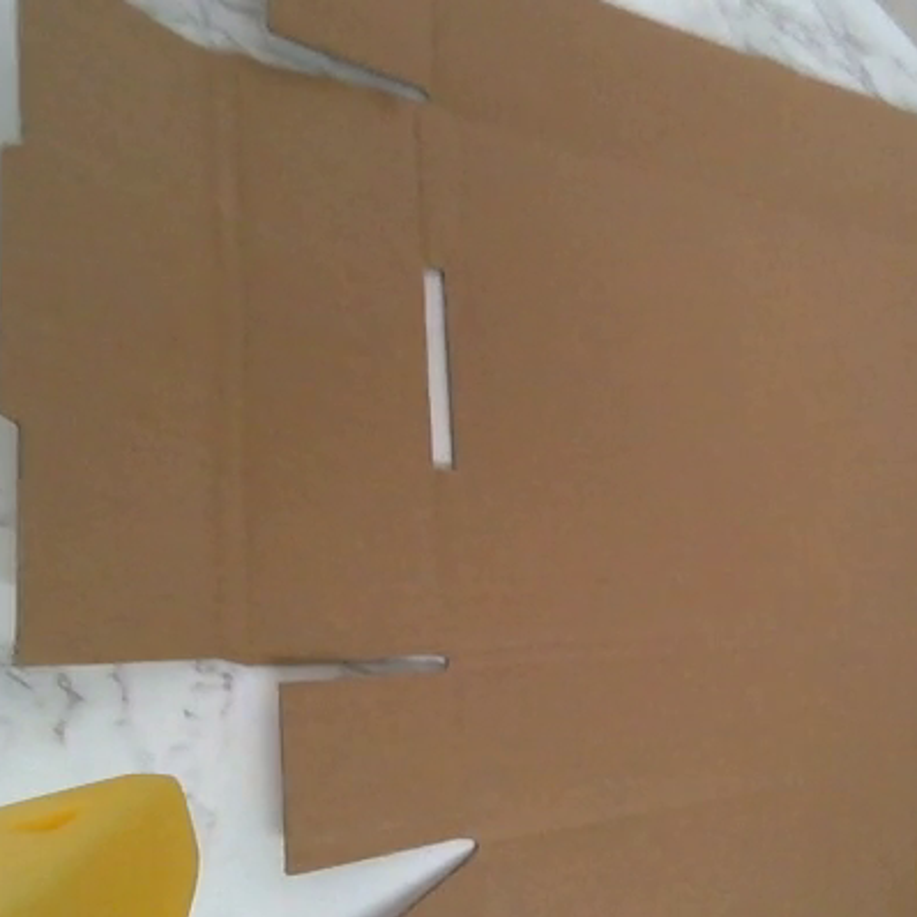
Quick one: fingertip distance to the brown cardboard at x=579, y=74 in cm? About 27.1 centimeters.
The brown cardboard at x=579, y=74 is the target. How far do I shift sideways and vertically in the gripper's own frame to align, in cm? Right 0.3 centimeters, up 6.3 centimeters.
